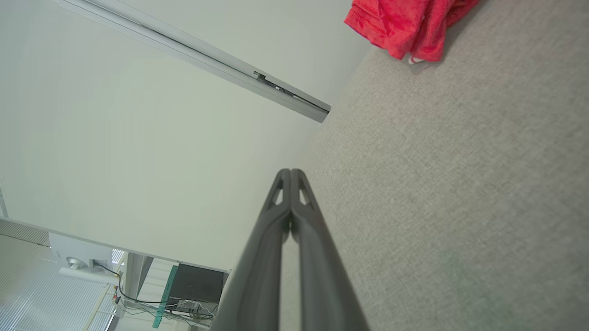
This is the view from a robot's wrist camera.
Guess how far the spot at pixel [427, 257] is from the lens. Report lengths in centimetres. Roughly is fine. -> approx. 15 centimetres
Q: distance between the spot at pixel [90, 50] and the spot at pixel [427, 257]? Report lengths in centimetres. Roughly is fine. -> approx. 86 centimetres
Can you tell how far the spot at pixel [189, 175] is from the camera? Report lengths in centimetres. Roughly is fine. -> approx. 84 centimetres
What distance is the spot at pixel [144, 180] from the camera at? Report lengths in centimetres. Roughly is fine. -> approx. 84 centimetres
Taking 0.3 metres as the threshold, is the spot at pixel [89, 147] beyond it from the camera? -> yes
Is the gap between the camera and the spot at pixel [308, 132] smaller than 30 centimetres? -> no
